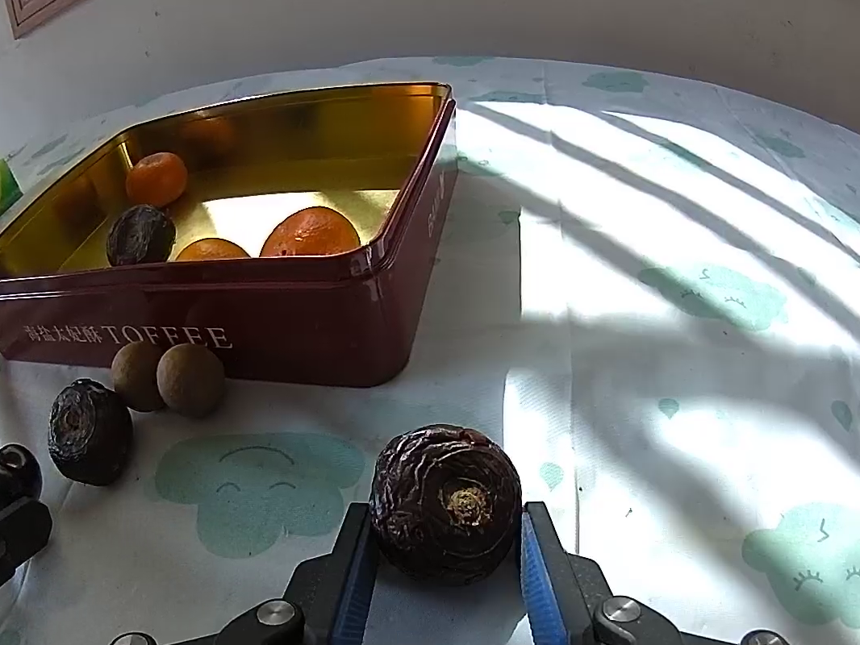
Is the larger wrinkled dark fruit at (x=446, y=489)'s width bigger than 2 in? Return a boolean.
False
Distance between the smooth dark fruit at (x=136, y=362) and the larger wrinkled dark fruit at (x=446, y=489) please
(Unit: inches) Digits only.
4.7
